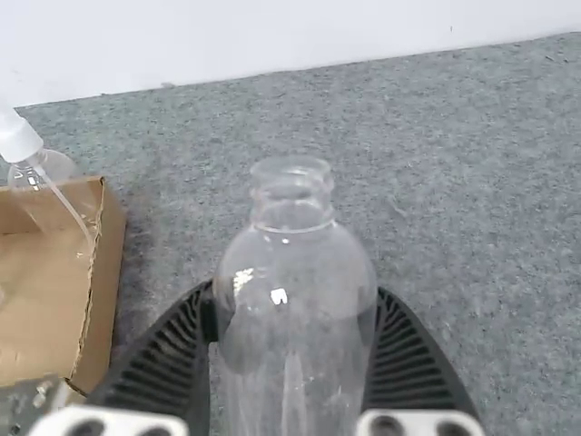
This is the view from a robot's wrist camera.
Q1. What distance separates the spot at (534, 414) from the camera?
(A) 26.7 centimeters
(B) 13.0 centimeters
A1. (A)

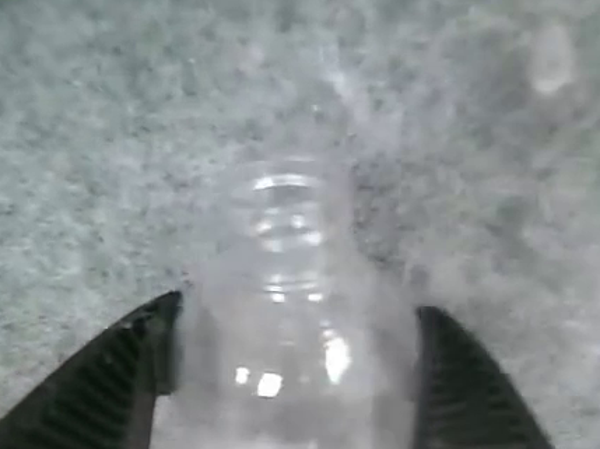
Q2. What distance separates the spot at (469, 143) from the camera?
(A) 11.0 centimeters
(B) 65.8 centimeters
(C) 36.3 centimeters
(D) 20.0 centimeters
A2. (A)

